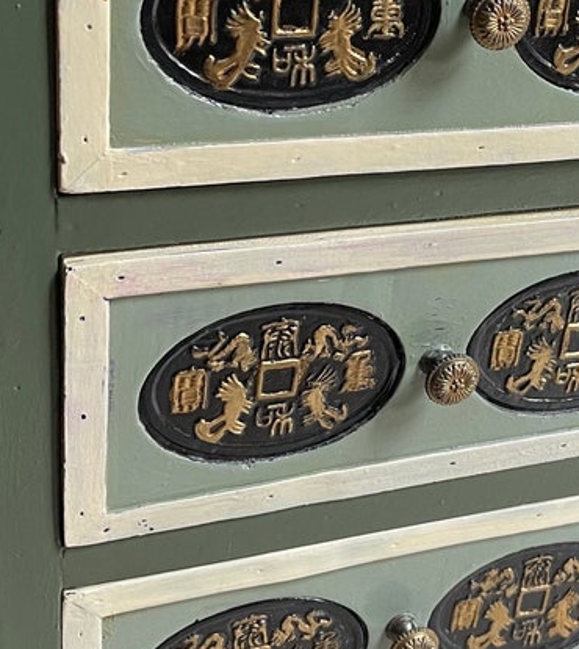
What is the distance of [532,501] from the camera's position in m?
0.75

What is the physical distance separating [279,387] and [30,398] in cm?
12

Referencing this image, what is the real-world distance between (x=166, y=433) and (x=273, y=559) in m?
0.10

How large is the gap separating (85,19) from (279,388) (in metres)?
0.21

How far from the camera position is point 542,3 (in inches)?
23.1

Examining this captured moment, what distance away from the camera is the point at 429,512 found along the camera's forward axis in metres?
0.72

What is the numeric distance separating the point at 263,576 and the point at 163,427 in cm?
11

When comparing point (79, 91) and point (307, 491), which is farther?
point (307, 491)

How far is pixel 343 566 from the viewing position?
720mm

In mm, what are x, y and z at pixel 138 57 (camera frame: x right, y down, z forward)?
(-60, -106, 539)

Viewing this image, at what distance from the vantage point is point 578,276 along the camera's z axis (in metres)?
0.68

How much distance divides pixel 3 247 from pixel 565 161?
0.26 meters

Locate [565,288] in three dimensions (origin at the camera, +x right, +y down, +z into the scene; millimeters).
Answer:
(139, -18, 681)

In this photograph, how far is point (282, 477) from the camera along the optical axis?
0.67 meters

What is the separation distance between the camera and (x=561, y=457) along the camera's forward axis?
2.40 feet

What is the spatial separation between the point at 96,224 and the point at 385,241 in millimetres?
134

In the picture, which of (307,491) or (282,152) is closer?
(282,152)

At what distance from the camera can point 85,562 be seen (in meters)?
0.66

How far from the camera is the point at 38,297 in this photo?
58 cm

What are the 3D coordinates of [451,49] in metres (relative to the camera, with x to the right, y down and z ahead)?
(0.07, -0.12, 0.58)

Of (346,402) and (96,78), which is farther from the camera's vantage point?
(346,402)
